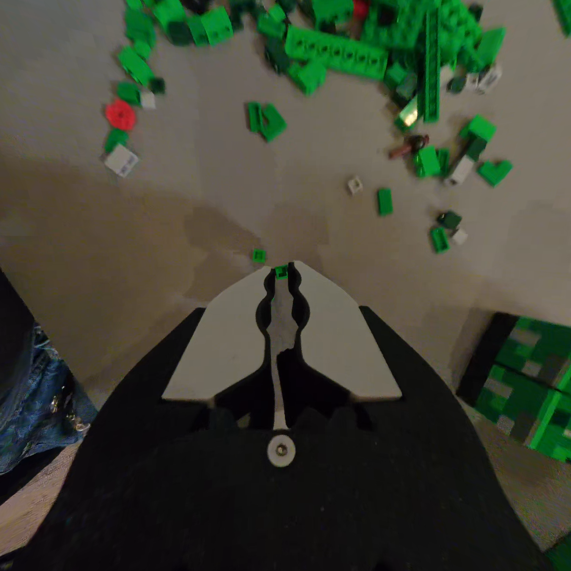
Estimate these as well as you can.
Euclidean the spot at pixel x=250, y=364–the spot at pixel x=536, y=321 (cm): 17.2
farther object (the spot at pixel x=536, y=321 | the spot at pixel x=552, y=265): spot at pixel x=552, y=265
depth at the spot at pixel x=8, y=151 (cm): 15.4
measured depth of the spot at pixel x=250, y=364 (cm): 7.2
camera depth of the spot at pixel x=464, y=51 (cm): 14.9
